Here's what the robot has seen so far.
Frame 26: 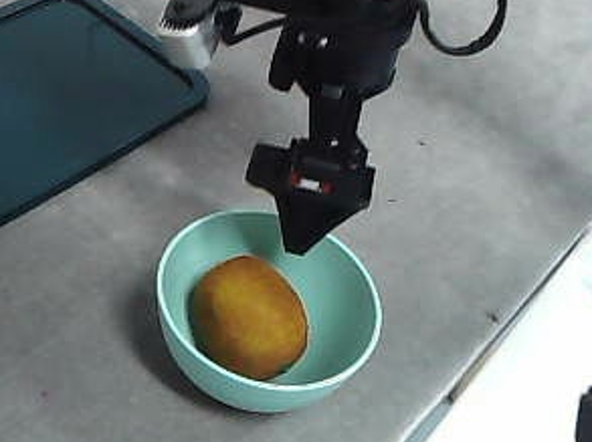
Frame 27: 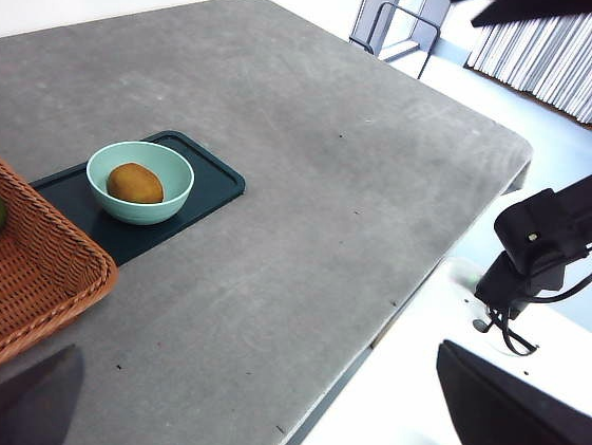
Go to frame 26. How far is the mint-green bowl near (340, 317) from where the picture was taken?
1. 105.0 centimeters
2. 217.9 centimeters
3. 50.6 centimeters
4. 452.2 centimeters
3.
